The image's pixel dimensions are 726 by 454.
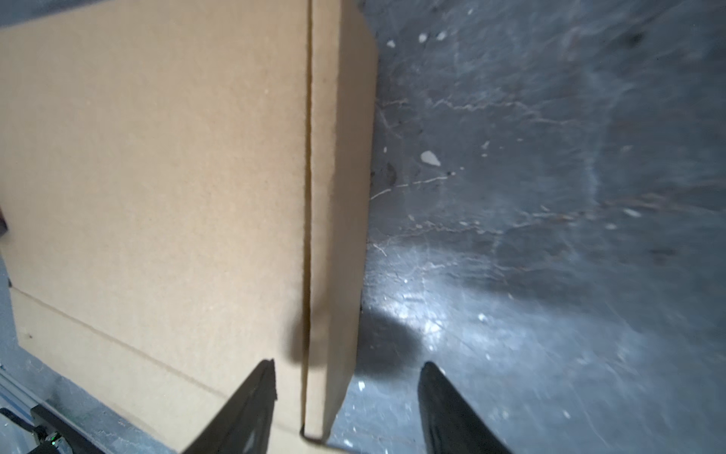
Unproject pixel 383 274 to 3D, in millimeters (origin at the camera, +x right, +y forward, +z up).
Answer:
(19, 137, -23)

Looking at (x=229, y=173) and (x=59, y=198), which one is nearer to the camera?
(x=229, y=173)

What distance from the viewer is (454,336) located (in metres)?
0.129

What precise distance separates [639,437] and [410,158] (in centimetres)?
14.9

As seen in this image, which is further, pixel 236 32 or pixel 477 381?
pixel 477 381

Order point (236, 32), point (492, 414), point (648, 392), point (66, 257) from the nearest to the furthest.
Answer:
point (236, 32) → point (648, 392) → point (492, 414) → point (66, 257)

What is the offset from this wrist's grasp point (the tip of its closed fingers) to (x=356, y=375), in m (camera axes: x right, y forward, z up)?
(0.006, 0.063, -0.035)

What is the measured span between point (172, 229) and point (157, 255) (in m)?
0.017

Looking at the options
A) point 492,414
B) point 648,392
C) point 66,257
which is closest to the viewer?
point 648,392

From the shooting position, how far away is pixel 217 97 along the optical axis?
0.299 ft

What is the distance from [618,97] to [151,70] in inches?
6.82

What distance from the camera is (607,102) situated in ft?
0.298

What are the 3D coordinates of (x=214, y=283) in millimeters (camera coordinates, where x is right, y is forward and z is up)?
(-57, 109, -22)

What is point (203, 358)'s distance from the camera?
0.397 feet

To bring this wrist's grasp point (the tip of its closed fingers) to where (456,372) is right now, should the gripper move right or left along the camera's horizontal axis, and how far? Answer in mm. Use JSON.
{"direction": "right", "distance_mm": 58}

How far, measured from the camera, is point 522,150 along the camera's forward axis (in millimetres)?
103

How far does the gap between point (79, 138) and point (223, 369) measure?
5.02 inches

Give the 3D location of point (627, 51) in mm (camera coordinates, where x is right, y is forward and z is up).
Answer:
(95, 86, 56)

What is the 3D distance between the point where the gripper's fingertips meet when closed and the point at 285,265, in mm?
44

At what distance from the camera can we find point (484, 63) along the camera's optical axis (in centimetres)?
10.2

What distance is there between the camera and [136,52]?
10.1 centimetres

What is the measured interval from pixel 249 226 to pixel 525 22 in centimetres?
12.6

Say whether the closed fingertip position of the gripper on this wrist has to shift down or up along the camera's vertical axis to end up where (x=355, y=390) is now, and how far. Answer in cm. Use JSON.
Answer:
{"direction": "down", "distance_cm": 4.6}

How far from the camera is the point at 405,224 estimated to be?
0.417 ft

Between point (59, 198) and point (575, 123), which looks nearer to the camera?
point (575, 123)

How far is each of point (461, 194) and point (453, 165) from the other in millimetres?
13

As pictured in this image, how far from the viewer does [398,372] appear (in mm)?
146
